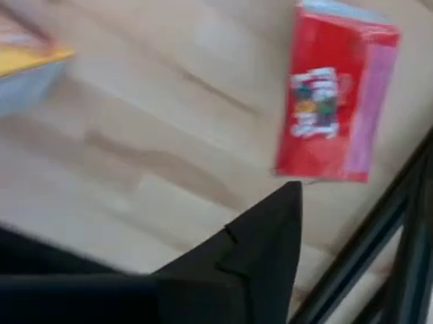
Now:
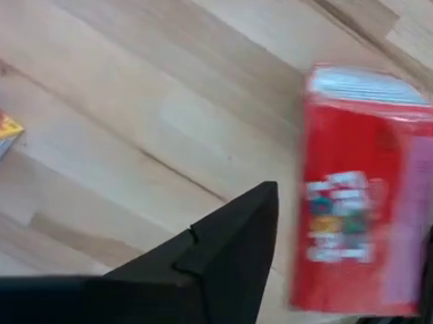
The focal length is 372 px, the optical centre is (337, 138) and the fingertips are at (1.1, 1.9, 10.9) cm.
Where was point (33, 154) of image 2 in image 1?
[84, 76]
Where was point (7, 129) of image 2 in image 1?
[61, 52]
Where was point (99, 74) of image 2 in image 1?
[139, 0]
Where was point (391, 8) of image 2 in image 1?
out of view
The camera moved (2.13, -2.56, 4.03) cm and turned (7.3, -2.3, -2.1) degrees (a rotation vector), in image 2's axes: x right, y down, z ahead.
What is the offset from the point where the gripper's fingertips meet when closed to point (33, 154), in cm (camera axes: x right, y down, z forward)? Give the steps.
In image 1: (84, 76)
Lens distortion: small
Without the rotation = (84, 76) rotated by (-7.3, 2.3, 2.1) degrees = (110, 116)
Shift in x = 110 - 33 = 77 px
Pixels from centre = 110 - 337 = -227 px
Depth = (focal length · move right - pixels from centre · move ahead) / shift = (372 · 2.13 - (-227) · 4.03) / 77 = (792.36 - (-914.81)) / 77 = 1707.17 / 77 = 22.2 cm
Right of the camera ≈ -18.4 cm
Down from the camera ≈ 0.9 cm
From the fingertips = (right, down, depth) - fingertips = (-18.4, 0.9, 22.2) - (1.1, 1.9, 10.9) = (-19.5, -1.0, 11.3) cm
Between the fingers? no
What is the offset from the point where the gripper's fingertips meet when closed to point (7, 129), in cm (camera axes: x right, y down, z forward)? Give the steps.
In image 1: (61, 52)
Lens distortion: small
Without the rotation = (61, 52) rotated by (-7.3, 2.3, 2.1) degrees = (91, 93)
Shift in x = 91 - 7 = 84 px
Pixels from centre = 91 - 337 = -246 px
Depth = (focal length · move right - pixels from centre · move ahead) / shift = (372 · 2.13 - (-246) · 4.03) / 84 = (792.36 - (-991.38)) / 84 = 1783.74 / 84 = 21.2 cm
Right of the camera ≈ -19.1 cm
Down from the camera ≈ -0.5 cm
From the fingertips = (right, down, depth) - fingertips = (-19.1, -0.5, 21.2) - (1.1, 1.9, 10.9) = (-20.2, -2.4, 10.3) cm
Between the fingers? no
